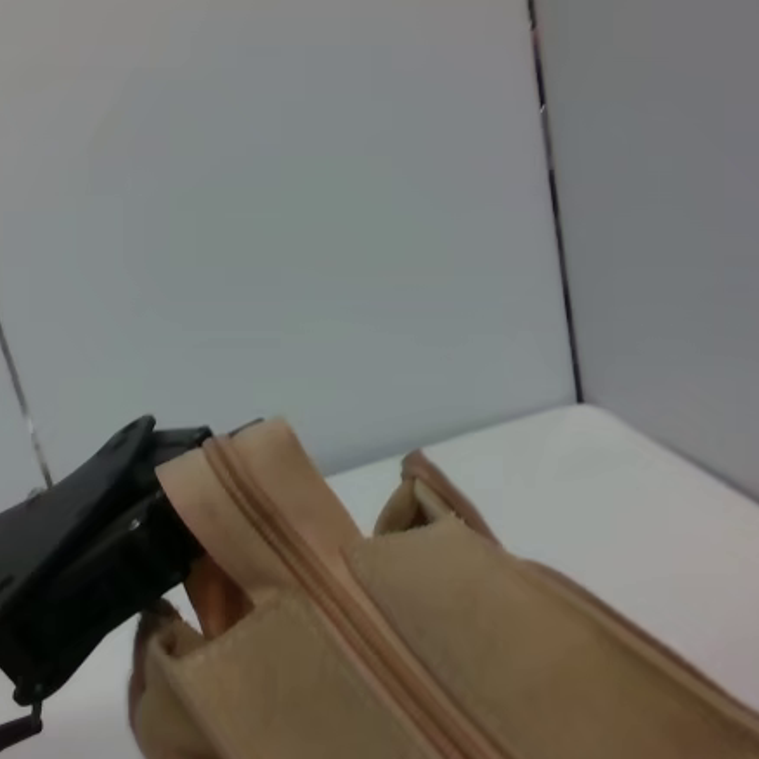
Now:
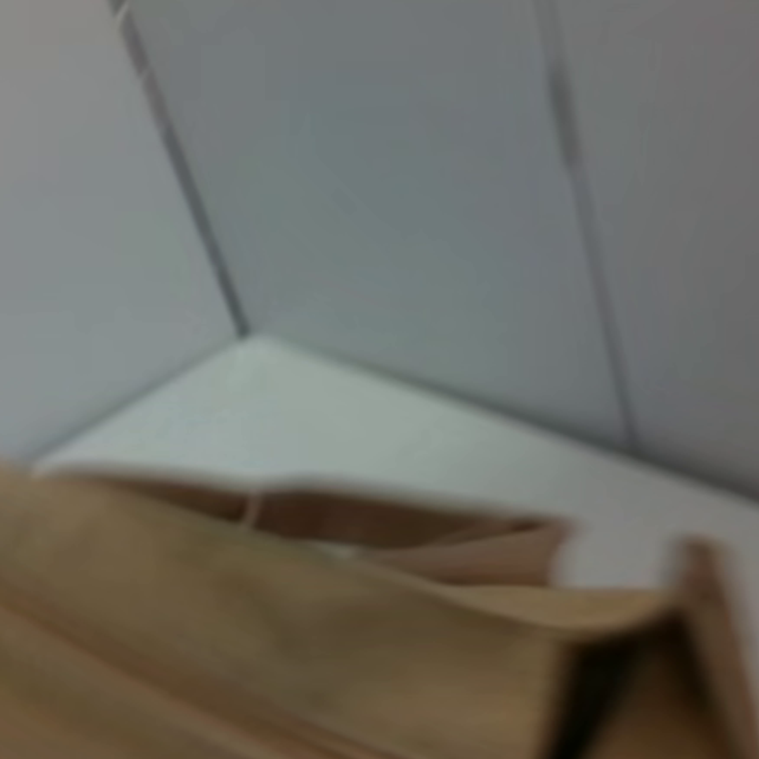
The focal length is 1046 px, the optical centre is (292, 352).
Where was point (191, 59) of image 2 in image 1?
[630, 78]
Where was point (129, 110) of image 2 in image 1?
[536, 118]
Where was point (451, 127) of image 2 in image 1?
out of view
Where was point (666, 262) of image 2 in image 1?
out of view
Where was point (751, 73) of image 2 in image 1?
out of view
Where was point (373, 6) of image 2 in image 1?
out of view
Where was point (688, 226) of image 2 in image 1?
out of view
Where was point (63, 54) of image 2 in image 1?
[484, 47]
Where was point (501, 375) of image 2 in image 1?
out of view
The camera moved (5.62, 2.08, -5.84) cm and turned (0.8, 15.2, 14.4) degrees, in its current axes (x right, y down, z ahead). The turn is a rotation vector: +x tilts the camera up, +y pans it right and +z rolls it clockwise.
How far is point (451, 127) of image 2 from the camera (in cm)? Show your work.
In image 1: out of view, so can't triangulate
Depth by eye ~ 57.2 cm
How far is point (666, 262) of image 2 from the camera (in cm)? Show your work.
In image 1: out of view, so can't triangulate
Depth by eye ~ 51.2 cm
